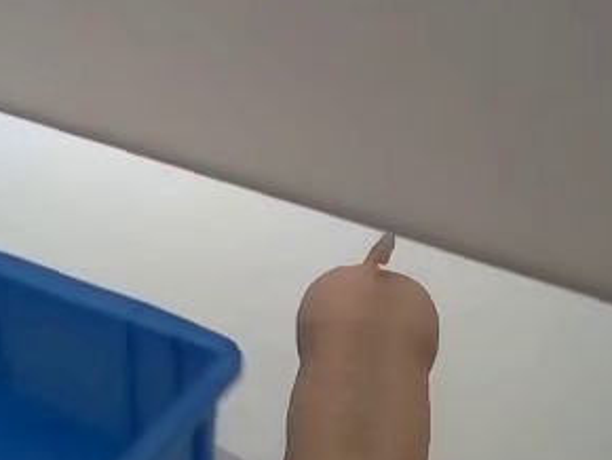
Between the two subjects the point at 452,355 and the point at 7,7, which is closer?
the point at 452,355

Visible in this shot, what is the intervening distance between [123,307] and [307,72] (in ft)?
0.83

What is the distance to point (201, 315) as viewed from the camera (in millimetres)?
467

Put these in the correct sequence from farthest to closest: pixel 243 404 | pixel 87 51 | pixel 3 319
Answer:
pixel 87 51 > pixel 243 404 > pixel 3 319

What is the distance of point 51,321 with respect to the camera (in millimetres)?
365

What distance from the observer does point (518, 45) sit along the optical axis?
1.607 ft

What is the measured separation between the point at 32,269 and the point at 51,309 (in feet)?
0.07

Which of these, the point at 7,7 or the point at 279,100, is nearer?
the point at 279,100

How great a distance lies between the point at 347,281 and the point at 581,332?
36.0cm

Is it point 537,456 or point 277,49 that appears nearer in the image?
point 537,456

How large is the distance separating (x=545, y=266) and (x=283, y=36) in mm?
226

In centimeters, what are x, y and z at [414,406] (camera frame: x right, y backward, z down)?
(2.1, -15.7, 3.4)

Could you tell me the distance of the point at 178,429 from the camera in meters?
0.29

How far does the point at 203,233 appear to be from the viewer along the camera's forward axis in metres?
0.54

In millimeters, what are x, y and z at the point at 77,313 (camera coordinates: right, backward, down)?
(-98, -357, 36)

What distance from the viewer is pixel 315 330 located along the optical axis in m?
0.16

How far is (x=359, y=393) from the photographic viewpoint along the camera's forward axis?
0.511 feet

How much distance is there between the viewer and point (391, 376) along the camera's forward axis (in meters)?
0.16

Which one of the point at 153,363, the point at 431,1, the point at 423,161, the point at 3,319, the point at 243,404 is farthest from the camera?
the point at 423,161

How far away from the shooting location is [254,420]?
15.59 inches

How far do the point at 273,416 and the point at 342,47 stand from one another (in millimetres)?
249

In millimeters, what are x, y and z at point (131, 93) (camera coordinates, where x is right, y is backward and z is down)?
(-126, -620, -98)

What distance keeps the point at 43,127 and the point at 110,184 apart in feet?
0.32
